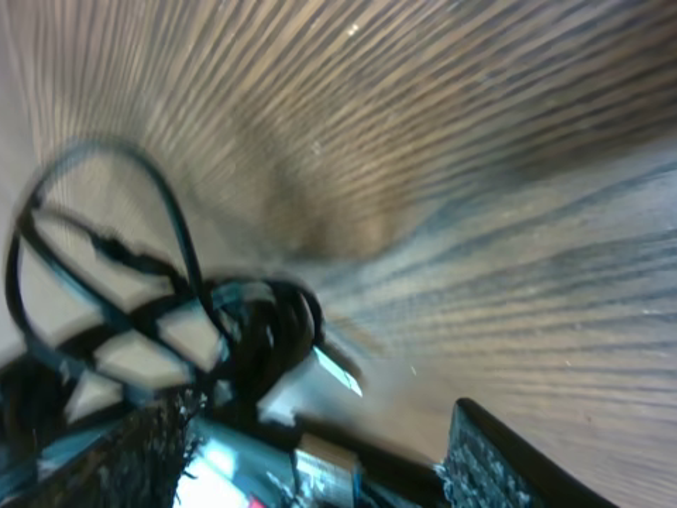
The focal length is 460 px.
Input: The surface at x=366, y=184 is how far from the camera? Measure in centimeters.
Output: 13.4 cm
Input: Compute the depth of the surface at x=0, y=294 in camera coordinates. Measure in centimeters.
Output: 75.8 cm
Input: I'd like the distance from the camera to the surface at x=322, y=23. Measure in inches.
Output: 4.0 in
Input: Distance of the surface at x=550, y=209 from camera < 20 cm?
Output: yep
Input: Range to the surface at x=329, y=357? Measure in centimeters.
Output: 27.6 cm
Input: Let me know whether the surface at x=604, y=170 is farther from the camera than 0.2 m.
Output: nope
